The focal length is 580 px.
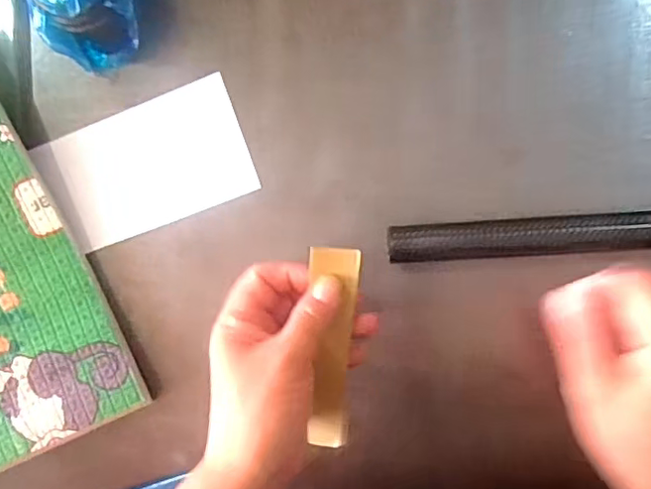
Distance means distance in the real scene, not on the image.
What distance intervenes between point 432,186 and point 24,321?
0.30 m

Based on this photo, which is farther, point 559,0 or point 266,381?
point 559,0

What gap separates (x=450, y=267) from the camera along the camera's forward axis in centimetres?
38.3

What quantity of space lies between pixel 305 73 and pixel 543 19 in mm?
151

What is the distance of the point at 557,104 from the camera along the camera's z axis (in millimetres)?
379

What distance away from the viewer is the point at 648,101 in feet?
1.21

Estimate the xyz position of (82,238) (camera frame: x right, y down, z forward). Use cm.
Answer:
(-17.0, -0.3, 40.8)

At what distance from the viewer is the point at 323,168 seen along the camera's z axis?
39.2 centimetres

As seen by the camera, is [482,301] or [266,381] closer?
[266,381]

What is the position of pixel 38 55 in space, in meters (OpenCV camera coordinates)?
(-0.198, -0.129, 0.411)

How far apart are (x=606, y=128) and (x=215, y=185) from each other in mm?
254

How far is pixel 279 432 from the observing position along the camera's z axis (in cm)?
29.4

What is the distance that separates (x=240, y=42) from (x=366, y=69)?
8.5 cm

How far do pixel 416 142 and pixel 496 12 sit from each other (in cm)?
9.2

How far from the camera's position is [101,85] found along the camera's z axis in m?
0.41

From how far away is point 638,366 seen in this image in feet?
0.93

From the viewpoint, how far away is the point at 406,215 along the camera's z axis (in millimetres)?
386

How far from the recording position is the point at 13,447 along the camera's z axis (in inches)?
15.78

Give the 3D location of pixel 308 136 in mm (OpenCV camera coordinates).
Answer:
(-11, -70, 393)

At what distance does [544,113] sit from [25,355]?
15.18 inches
